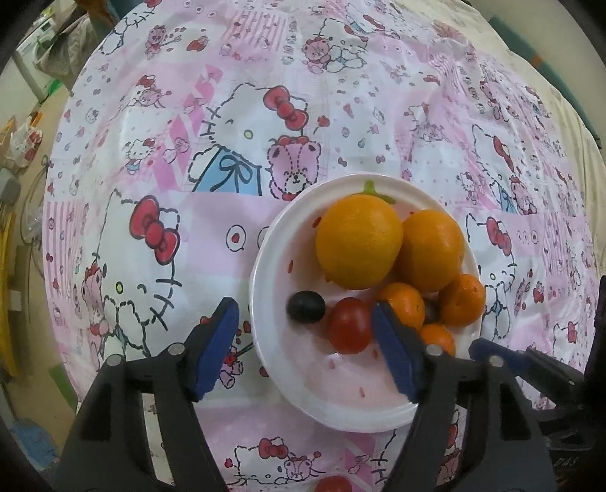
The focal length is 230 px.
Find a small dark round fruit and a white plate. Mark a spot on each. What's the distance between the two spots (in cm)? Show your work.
Small dark round fruit: at (306, 306), depth ~ 14.6 cm
White plate: at (325, 383), depth ~ 14.0 cm
Difference across the image ~ 5.8 cm
Depth difference = 14.6 - 14.0 = 0.6 cm
Straight-line distance = sqrt(difference across the image**2 + depth difference**2) = sqrt(5.8**2 + 0.6**2) = 5.8 cm
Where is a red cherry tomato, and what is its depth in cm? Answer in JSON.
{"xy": [350, 332], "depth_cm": 13.9}
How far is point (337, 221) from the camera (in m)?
0.135
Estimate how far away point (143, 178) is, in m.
0.135
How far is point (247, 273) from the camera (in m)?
0.155
